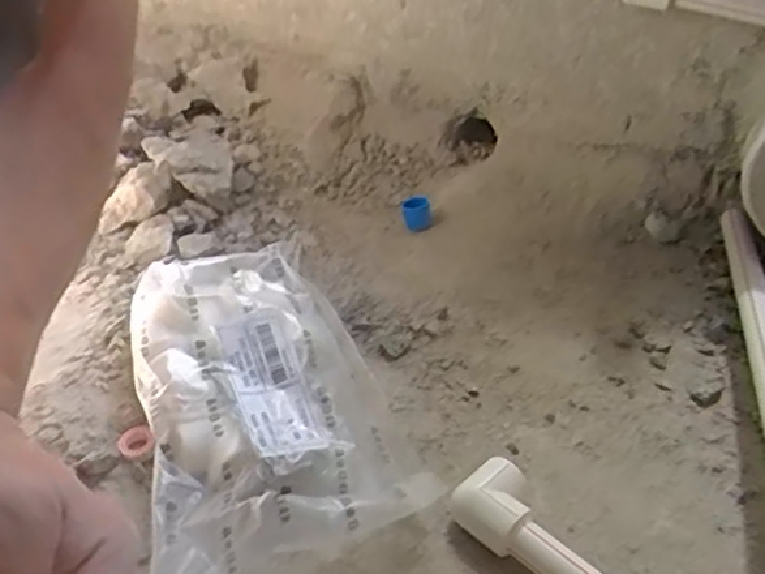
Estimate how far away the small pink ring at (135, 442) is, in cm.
45.0
